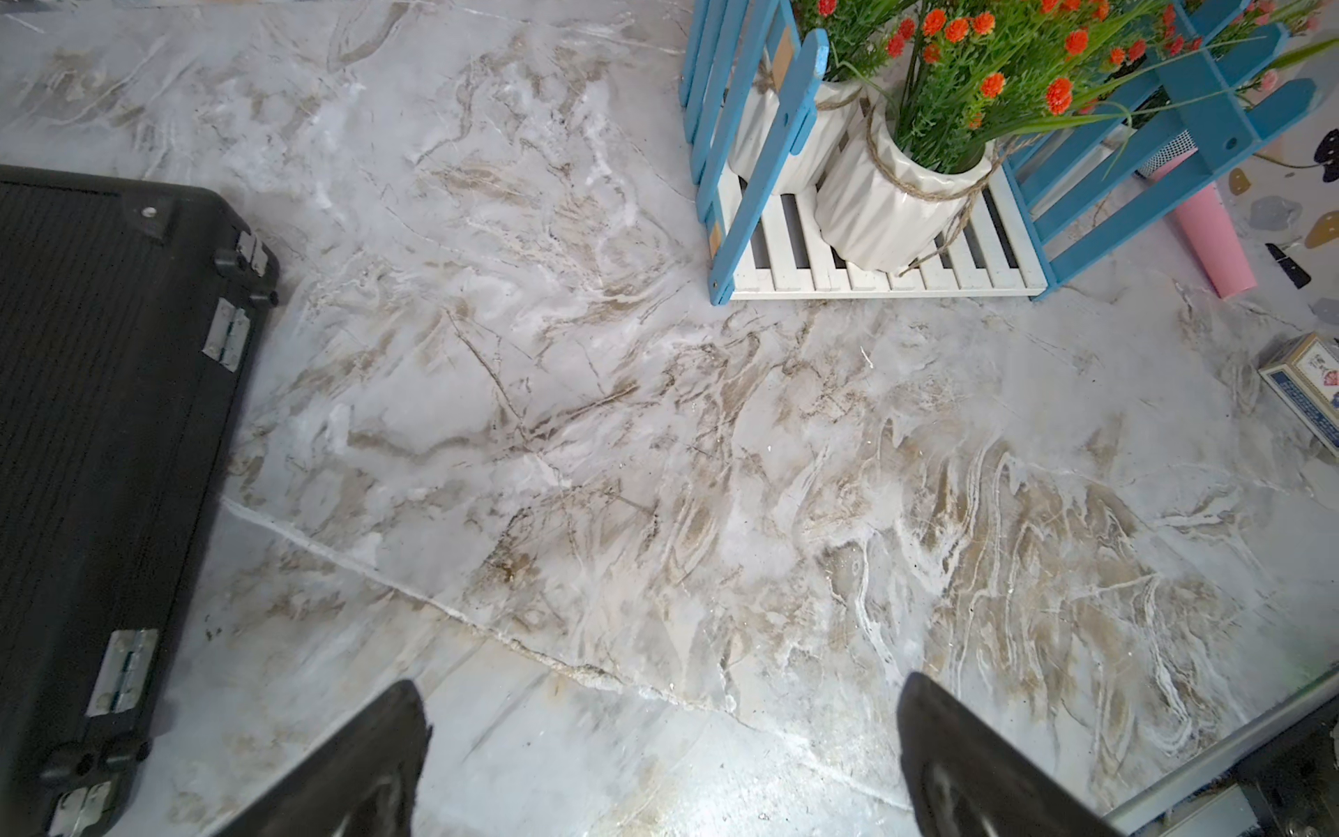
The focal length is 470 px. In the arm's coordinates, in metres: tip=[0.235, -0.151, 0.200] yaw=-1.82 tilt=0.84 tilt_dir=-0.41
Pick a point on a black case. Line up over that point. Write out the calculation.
Black case: pixel (137, 271)
Where the gripper would land: (605, 651)
Error right in the picture: about -0.239 m
Error up in the picture: about 0.167 m
Picture right, in the arm's axes = (cos(yaw), sin(yaw)) = (cos(-1.82), sin(-1.82)) = (-0.247, -0.969)
Picture up, in the arm's axes = (-sin(yaw), cos(yaw)) = (0.969, -0.247)
Move = error right * picture right + error up * picture up = -0.239 * (-0.247, -0.969) + 0.167 * (0.969, -0.247) = (0.221, 0.190) m
Goal = tip + move = (0.235, -0.151) + (0.221, 0.190) = (0.456, 0.039) m
Distance to move = sqrt(0.221^2 + 0.190^2) = 0.291 m
Already lined up (within 0.02 m)? 0.291 >= 0.02, so no
